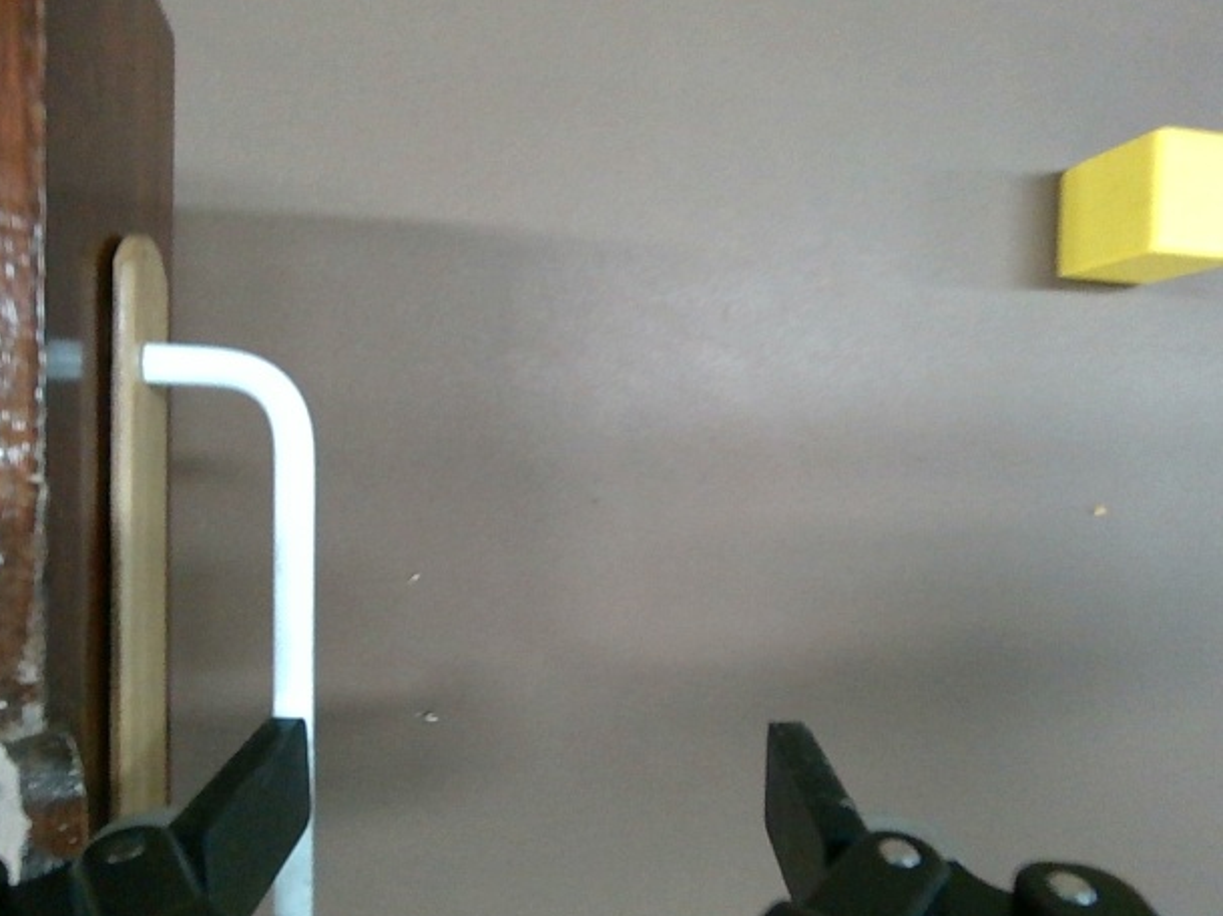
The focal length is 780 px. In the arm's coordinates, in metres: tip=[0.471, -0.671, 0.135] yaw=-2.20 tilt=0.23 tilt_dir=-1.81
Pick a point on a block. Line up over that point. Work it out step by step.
Block: pixel (1139, 207)
Spot straight below the gripper: (482, 629)
Gap right in the image ≈ 0.267 m
Gap up in the image ≈ 0.165 m
Image right, in the arm's axes = (cos(yaw), sin(yaw)) = (cos(-2.20), sin(-2.20)) = (-0.589, -0.808)
Image up, in the arm's axes = (-sin(yaw), cos(yaw)) = (0.808, -0.589)
Move = gap right × image right + gap up × image up = 0.267 × (-0.589, -0.808) + 0.165 × (0.808, -0.589) = (-0.024, -0.313) m
Target = tip + move = (0.471, -0.671) + (-0.024, -0.313) = (0.447, -0.984) m
Distance to move = √((-0.024)² + (-0.313)²) = 0.314 m
Lined up to begin with (within 0.02 m)? 0.314 ≥ 0.02, so no
